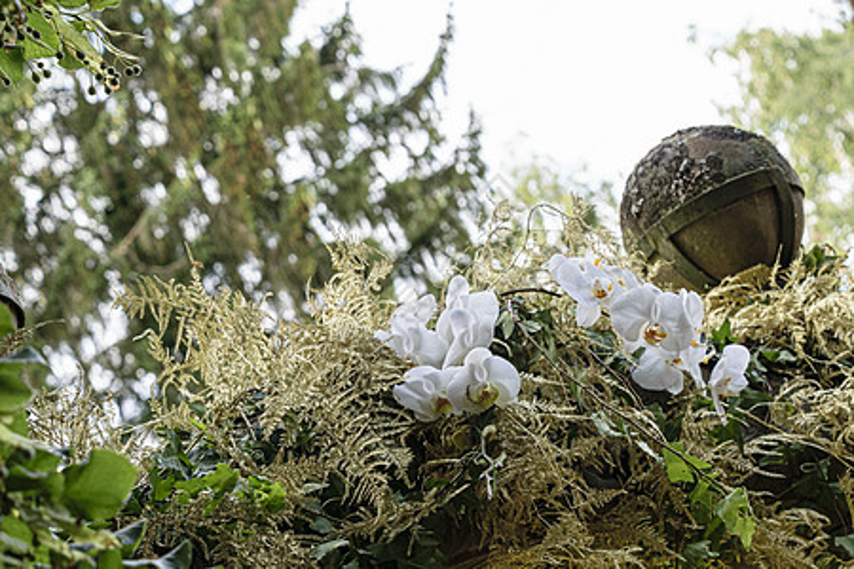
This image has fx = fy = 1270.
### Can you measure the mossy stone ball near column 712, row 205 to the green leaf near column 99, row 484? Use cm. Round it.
122 centimetres

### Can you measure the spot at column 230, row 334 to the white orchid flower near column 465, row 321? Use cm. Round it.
27 centimetres

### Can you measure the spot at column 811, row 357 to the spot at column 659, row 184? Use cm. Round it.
40 centimetres

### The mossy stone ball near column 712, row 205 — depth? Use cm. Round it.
193 centimetres

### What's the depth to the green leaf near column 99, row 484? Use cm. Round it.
96 centimetres

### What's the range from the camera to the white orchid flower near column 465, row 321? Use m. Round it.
1.41 metres

